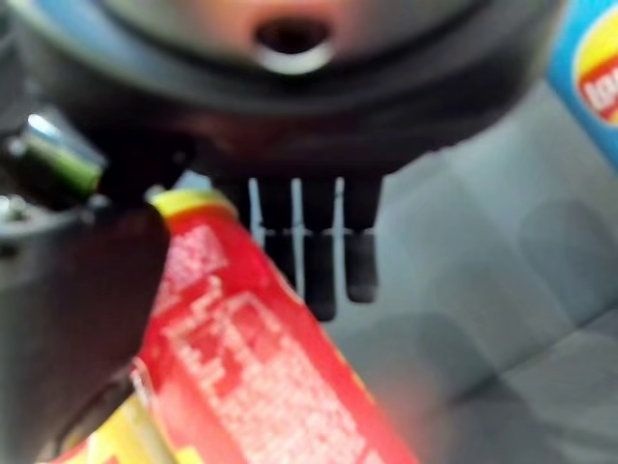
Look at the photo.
The range offset of the spot at column 478, row 369 beyond the spot at column 234, row 415 is 17.8 cm.
For the spot at column 165, row 289 versus the spot at column 499, row 181, the deeper object is the spot at column 499, row 181.
The distance from the spot at column 211, row 150 to the spot at column 554, row 251 is 29.7 cm.
The distance from the camera to the spot at column 554, row 251 is 24.9 cm.
The spot at column 211, row 150 appears at a camera distance of 6.6 cm.
The image puts the spot at column 170, row 25 at a depth of 4.2 cm.
